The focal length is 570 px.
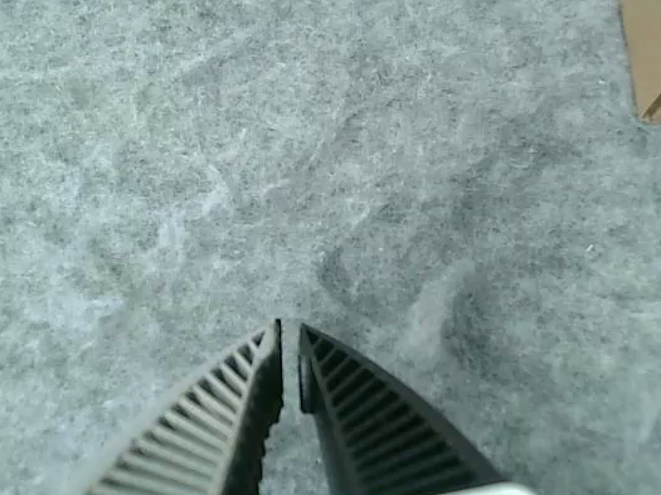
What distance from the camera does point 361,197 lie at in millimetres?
167

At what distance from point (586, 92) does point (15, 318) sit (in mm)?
181

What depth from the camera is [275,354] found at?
12.2 centimetres

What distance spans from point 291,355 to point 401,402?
0.181 feet

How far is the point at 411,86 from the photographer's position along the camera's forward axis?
18.1 centimetres

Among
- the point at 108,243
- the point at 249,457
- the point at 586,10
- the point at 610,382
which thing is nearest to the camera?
the point at 249,457

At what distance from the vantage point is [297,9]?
0.20m

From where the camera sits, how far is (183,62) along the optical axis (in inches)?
7.41

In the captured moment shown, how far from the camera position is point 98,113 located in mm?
182

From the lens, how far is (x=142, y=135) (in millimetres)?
179

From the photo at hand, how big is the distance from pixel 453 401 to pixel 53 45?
170 mm

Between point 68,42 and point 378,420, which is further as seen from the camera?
point 68,42

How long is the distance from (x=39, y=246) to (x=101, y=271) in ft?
0.07

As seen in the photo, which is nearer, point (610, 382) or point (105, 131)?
point (610, 382)

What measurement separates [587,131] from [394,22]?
0.07m

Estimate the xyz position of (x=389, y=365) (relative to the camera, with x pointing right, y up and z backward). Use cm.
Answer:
(1.6, -3.1, -14.8)

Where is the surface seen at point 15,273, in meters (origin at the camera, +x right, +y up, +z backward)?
(-0.090, -0.008, -0.165)

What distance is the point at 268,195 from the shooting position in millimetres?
169

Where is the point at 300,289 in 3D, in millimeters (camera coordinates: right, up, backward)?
(-8, -12, -157)

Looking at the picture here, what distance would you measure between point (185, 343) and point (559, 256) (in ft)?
0.35

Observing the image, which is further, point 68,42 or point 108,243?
point 68,42

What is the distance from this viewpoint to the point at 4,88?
0.617 feet

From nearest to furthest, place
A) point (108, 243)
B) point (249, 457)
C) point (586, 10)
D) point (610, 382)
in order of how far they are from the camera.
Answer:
point (249, 457) < point (610, 382) < point (108, 243) < point (586, 10)
